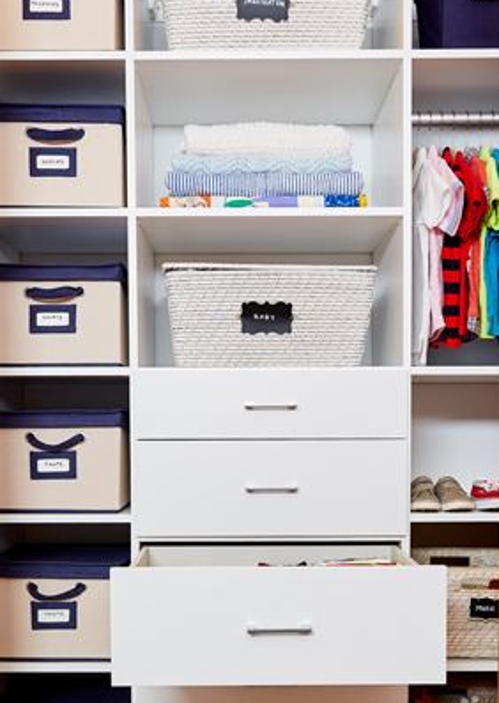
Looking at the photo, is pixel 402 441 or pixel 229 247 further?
pixel 229 247

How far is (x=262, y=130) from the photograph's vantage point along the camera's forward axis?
1.75 metres

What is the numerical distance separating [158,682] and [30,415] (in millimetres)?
681

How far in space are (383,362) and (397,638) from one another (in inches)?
29.5

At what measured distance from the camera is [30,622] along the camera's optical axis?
164 centimetres

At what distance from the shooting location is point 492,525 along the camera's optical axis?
2080mm

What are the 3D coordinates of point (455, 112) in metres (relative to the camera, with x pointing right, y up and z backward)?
(0.54, 0.62, -1.97)

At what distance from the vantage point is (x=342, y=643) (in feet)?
4.43

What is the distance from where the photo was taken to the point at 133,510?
63.7 inches

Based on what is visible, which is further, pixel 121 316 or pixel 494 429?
pixel 494 429

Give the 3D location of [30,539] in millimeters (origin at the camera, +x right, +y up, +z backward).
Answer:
(-619, -532, -2008)

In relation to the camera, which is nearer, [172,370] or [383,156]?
[172,370]

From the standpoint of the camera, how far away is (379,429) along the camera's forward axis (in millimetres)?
1619

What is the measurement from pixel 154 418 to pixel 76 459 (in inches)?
8.6

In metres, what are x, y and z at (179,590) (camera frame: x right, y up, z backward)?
(-0.13, -0.46, -1.35)

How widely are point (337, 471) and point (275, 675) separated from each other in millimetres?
465

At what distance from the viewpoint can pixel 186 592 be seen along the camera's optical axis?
1.35 metres

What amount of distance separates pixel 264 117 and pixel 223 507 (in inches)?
41.9

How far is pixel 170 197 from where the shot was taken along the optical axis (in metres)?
1.72

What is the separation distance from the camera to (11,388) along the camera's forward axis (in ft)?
6.34

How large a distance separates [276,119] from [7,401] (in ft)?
3.43
